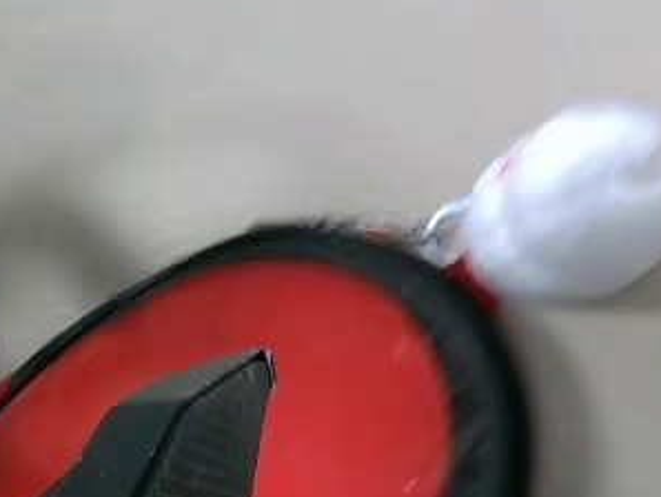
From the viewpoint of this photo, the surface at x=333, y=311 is 23 centimetres away.
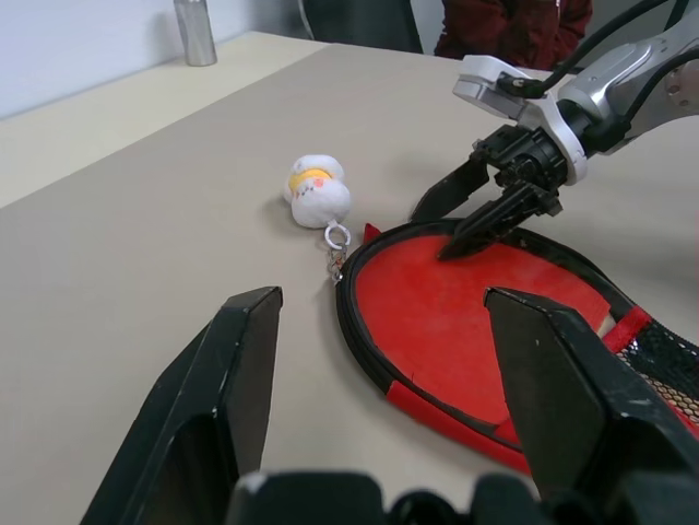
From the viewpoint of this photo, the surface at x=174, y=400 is 6 centimetres away.
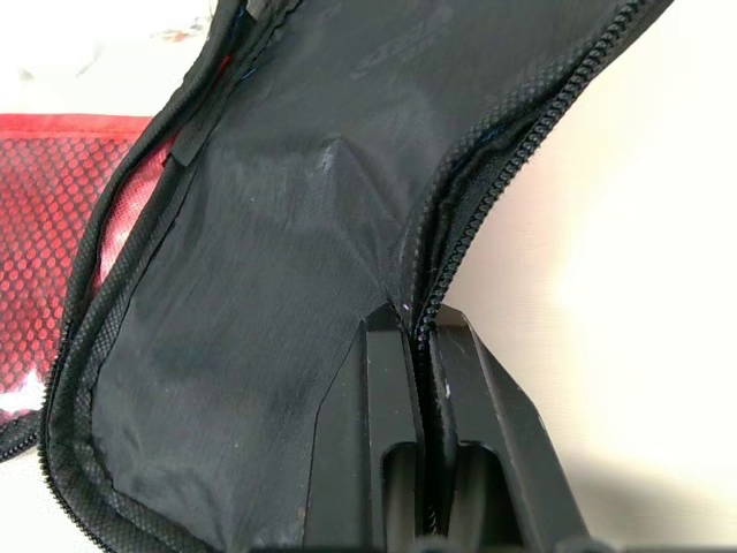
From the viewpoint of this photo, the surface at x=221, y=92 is 16 centimetres away.
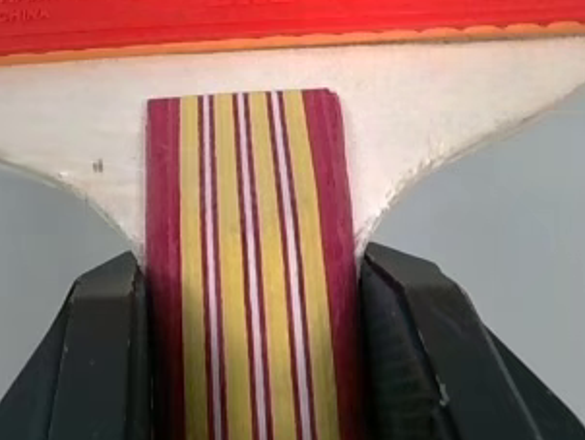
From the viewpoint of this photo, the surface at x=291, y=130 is 9 centimetres away.
